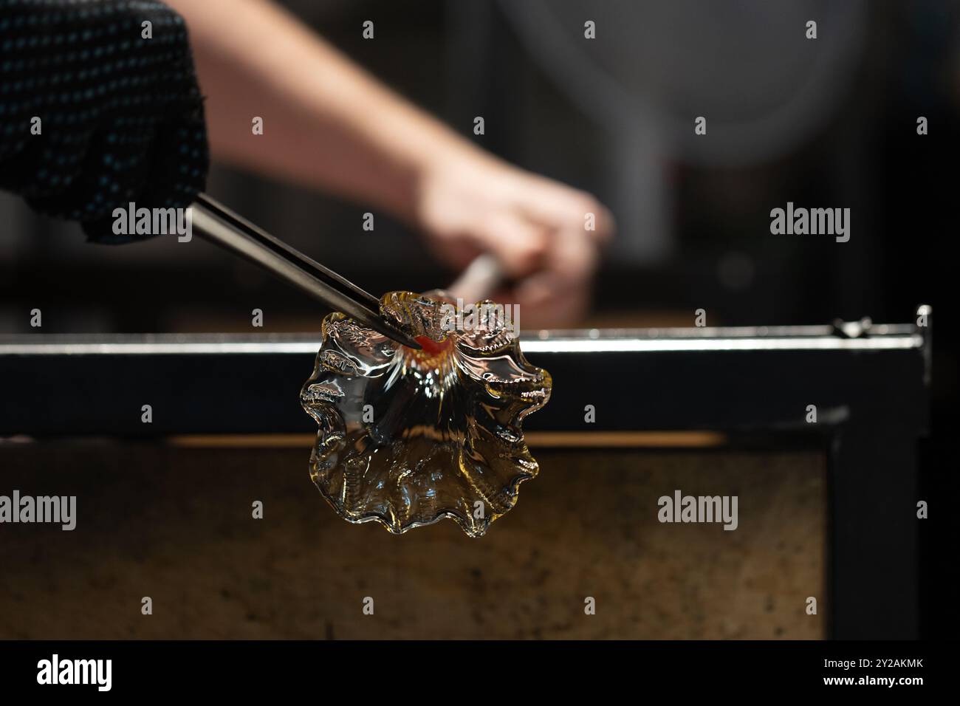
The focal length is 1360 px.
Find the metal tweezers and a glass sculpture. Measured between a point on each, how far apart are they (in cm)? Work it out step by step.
Metal tweezers: at (291, 266), depth ≈ 59.9 cm
Glass sculpture: at (423, 416), depth ≈ 63.9 cm
Gap across the image ≈ 8.8 cm
Depth gap = 63.9 − 59.9 = 4.0 cm
Distance = √(gap across the image² + depth gap²) = √(8.8² + 4.0²) = 9.7 cm
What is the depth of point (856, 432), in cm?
68.7
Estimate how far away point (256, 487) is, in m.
0.704
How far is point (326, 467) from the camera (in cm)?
63.6
